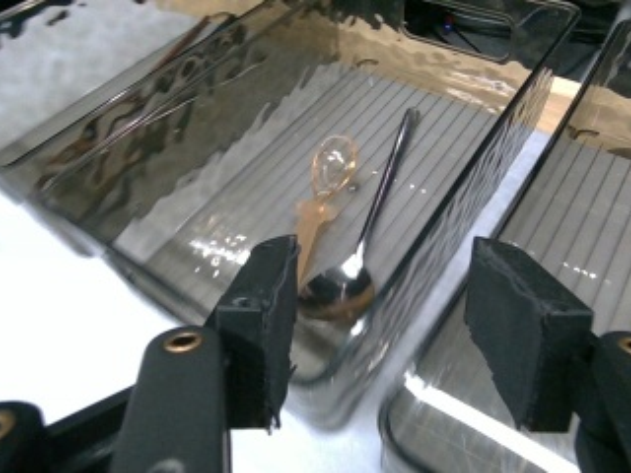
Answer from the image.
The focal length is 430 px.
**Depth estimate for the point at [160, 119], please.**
I'd estimate 24.3 cm.

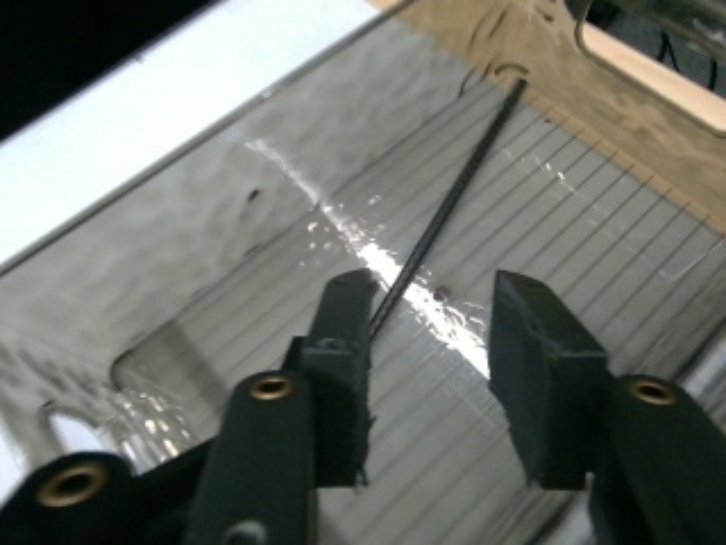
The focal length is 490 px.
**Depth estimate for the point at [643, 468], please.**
I'd estimate 5.4 cm.

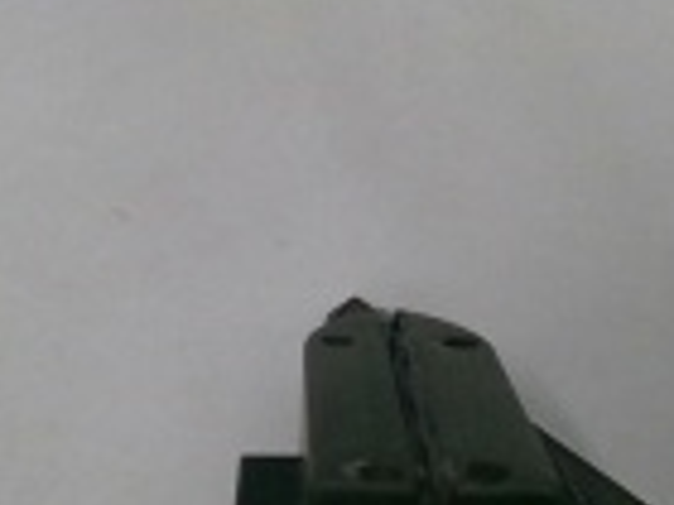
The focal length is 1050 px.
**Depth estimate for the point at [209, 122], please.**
I'd estimate 14.2 cm.

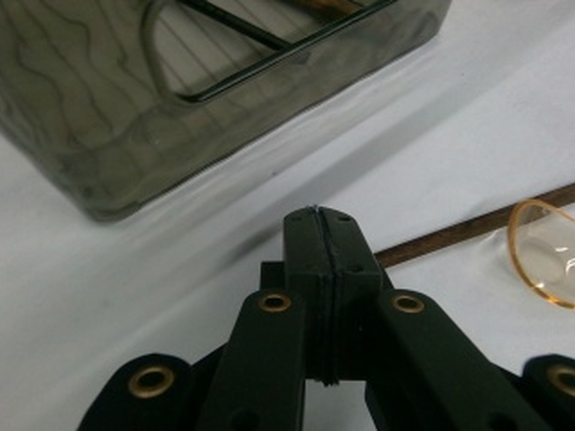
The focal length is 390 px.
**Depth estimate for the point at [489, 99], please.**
I'd estimate 14.5 cm.

